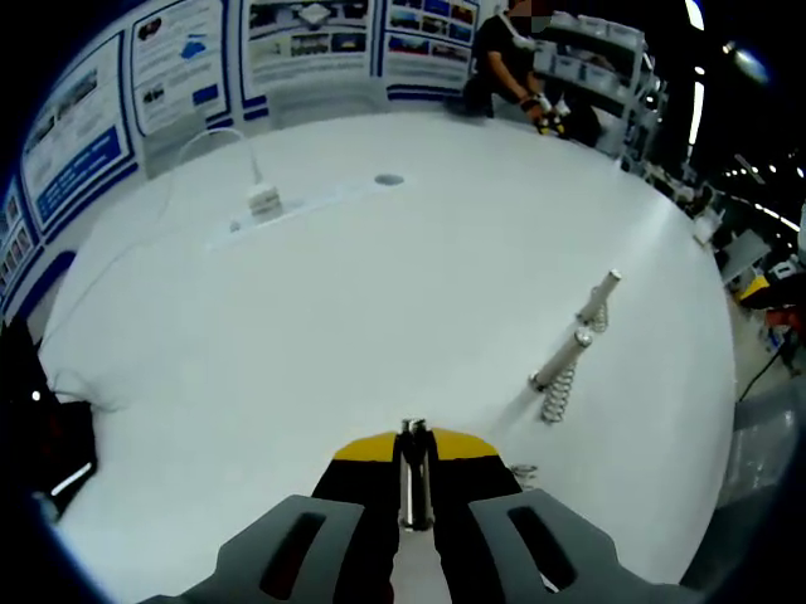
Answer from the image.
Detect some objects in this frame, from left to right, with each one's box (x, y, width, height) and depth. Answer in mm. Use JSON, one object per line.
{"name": "white power strip", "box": [207, 181, 193, 71], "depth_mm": 260}
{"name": "white power adapter", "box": [248, 182, 34, 38], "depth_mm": 237}
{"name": "metal spring", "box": [509, 464, 29, 27], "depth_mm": 122}
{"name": "metal spring", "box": [540, 362, 37, 62], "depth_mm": 154}
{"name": "metal spring", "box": [589, 302, 19, 31], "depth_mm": 198}

